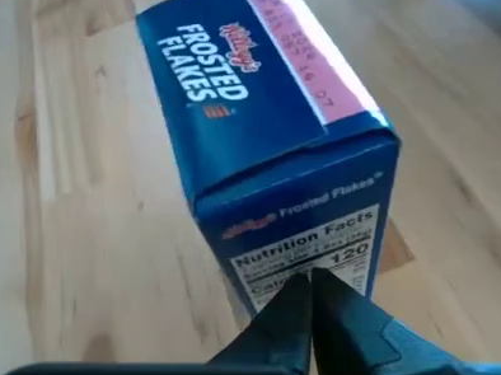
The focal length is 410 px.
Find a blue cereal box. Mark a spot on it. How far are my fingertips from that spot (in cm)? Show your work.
Where the fingertips would meet: at (309, 284), depth ~ 10.9 cm
Blue cereal box: at (285, 141), depth ~ 8.1 cm
Forward = object depth - fingertip depth = 8.1 - 10.9 = -2.8 cm
Right of the fingertips ~ -0.7 cm
Down from the fingertips ~ -3.3 cm
Distance = sqrt(forward**2 + right**2 + down**2) = sqrt((-2.8)**2 + (-0.7)**2 + (-3.3)**2) = 4.4 cm
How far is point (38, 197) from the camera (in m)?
0.244
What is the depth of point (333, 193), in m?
0.086
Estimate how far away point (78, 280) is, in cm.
21.0
